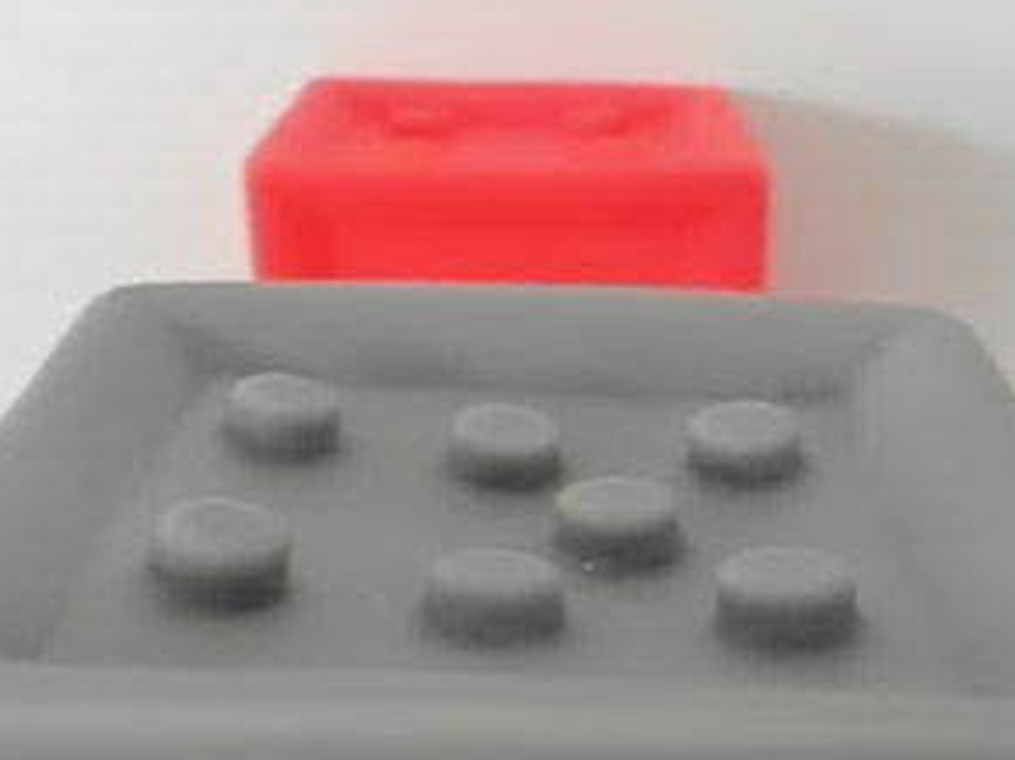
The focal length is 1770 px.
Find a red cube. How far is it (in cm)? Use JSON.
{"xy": [442, 180], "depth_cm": 18.3}
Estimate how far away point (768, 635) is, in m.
0.075
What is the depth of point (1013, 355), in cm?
23.8
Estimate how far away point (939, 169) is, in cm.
23.1
